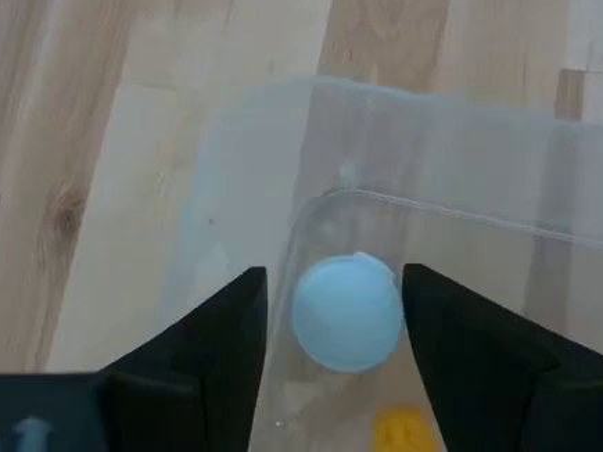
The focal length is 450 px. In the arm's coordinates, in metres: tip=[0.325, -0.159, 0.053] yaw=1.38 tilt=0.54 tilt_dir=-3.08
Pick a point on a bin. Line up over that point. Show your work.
Bin: pixel (495, 216)
Spot straight below the gripper: (332, 285)
Error right in the picture ≈ 0.056 m
Error up in the picture ≈ 0.024 m
Picture right, in the arm's axes = (cos(yaw), sin(yaw)) = (cos(1.38), sin(1.38)) = (0.190, 0.982)
Picture up, in the arm's axes = (-sin(yaw), cos(yaw)) = (-0.982, 0.190)
Move = error right × picture right + error up × picture up = 0.056 × (0.190, 0.982) + 0.024 × (-0.982, 0.190) = (-0.013, 0.060) m
Target = tip + move = (0.325, -0.159) + (-0.013, 0.060) = (0.312, -0.099) m
Length of the move = √((-0.013)² + 0.060²) = 0.061 m
Lined up to begin with (within 0.02 m)? 0.061 ≥ 0.02, so no
